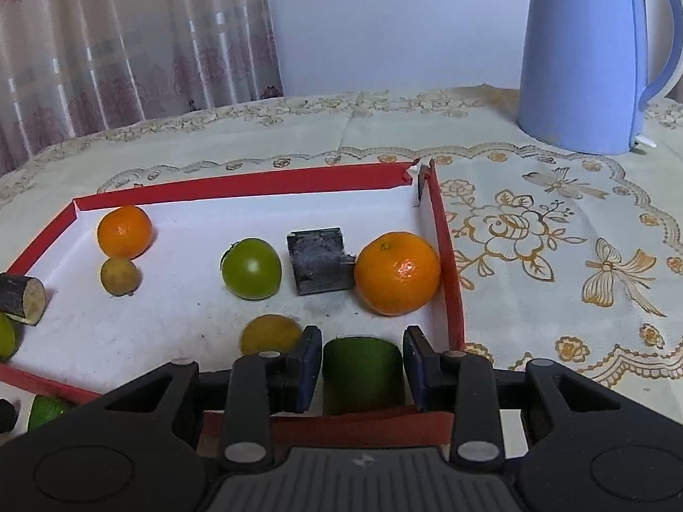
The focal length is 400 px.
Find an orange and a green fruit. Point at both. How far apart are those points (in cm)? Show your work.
Orange: pixel (397, 269), depth ≈ 19.1 cm
Green fruit: pixel (252, 271), depth ≈ 21.5 cm
Difference in the image plane ≈ 7.8 cm
Depth difference = 21.5 - 19.1 = 2.4 cm
Total distance = √(difference in the image plane² + depth difference²) = √(7.8² + 2.4²) = 8.2 cm
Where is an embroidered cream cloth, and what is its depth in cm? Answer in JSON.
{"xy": [645, 271], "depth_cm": 21.7}
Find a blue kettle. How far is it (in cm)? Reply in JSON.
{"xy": [585, 92], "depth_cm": 34.4}
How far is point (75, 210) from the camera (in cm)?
30.4
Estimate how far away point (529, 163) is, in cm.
35.3
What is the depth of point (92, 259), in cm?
27.7
